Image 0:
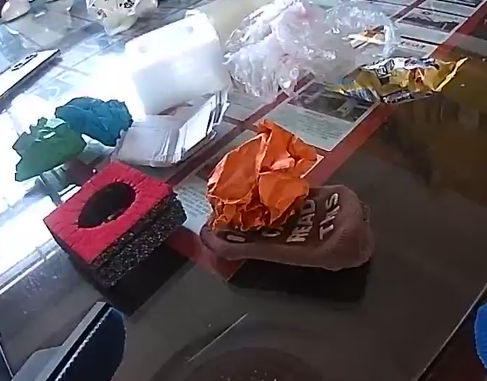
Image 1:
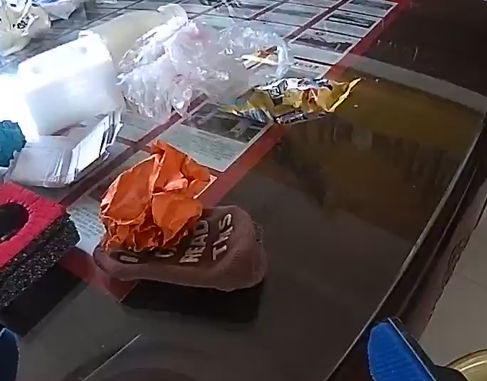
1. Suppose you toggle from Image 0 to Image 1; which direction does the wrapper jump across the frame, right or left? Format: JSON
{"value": "left"}
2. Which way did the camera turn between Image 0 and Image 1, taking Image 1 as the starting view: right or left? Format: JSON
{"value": "left"}
